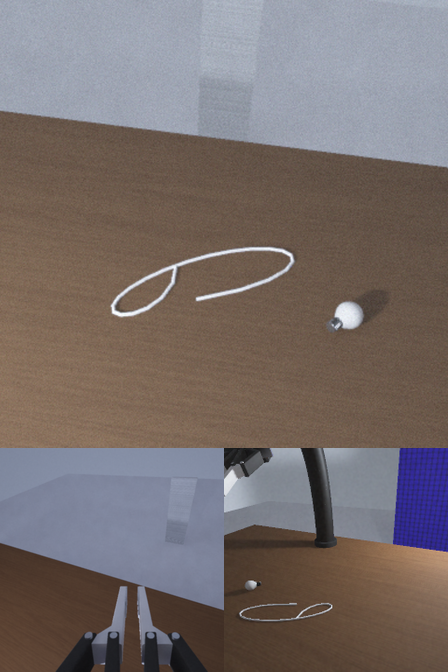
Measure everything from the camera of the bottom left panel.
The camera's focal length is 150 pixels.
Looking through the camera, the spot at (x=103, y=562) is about 179.6 cm away.
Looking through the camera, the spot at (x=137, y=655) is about 34.6 cm away.
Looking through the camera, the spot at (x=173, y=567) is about 153.7 cm away.
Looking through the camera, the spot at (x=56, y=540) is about 232.4 cm away.
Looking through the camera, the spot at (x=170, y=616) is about 39.3 cm away.
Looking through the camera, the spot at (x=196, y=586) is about 131.4 cm away.
